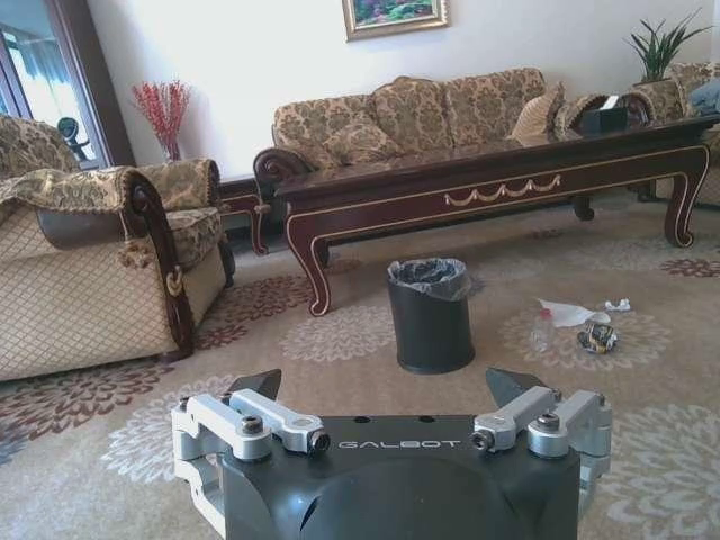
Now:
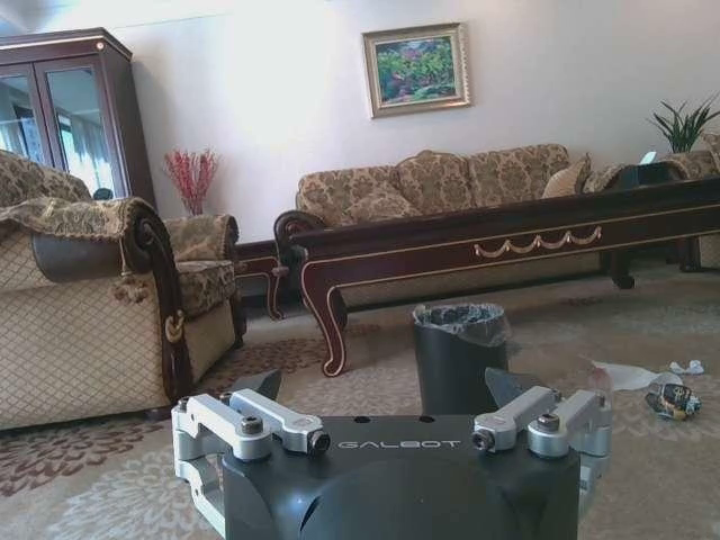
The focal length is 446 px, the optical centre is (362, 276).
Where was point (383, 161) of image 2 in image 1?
[359, 88]
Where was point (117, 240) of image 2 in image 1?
[117, 212]
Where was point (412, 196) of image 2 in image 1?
[388, 126]
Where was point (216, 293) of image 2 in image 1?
[207, 243]
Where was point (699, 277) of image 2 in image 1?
[652, 207]
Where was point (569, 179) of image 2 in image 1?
[542, 109]
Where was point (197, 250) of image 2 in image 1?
[182, 198]
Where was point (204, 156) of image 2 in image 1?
[173, 87]
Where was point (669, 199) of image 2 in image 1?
[624, 148]
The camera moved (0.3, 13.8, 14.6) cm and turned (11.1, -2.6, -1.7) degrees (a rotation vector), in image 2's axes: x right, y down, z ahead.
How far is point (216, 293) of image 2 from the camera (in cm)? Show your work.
Match in image 1: (207, 243)
Lens distortion: small
Without the rotation = (207, 243) rotated by (-11.1, 2.6, 1.7) degrees = (229, 325)
Parallax in y = 325 − 293 = 32 px
Pixels from centre = 325 − 276 = 49 px
Depth = (focal length × move down − pixels from centre × move ahead) / parallax = (446 × 13.8 − 49 × 14.6) / 32 = (6154.8 − 715.4) / 32 = 5439.4 / 32 = 170.0 cm
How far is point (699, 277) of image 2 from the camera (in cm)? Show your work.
Match in image 1: (652, 207)
Lens distortion: small
Without the rotation = (652, 207) rotated by (-11.1, 2.6, 1.7) degrees = (679, 302)
Parallax in y = 302 − 277 = 25 px
Pixels from centre = 302 − 276 = 26 px
Depth = (focal length × move down − pixels from centre × move ahead) / parallax = (446 × 13.8 − 26 × 14.6) / 25 = (6154.8 − 379.6) / 25 = 5775.2 / 25 = 231.0 cm
